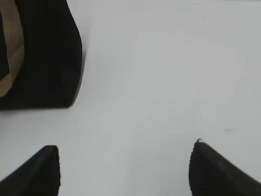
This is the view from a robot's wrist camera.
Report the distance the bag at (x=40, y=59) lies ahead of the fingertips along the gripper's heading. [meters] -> I'd say 0.267 m.
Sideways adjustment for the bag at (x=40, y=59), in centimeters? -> That's 11.9 cm to the left.
